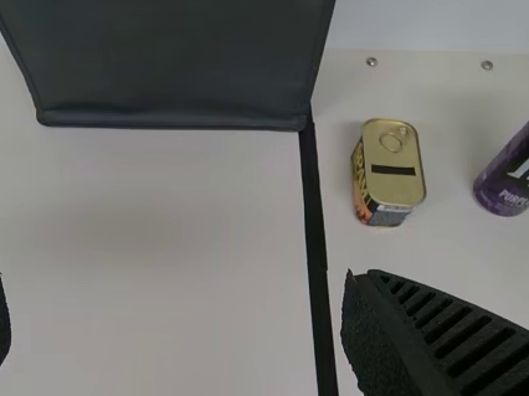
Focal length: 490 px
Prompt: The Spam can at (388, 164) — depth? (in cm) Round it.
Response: 47 centimeters.

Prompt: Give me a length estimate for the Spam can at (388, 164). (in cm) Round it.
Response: 11 centimeters.

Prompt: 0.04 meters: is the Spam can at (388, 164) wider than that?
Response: Yep.

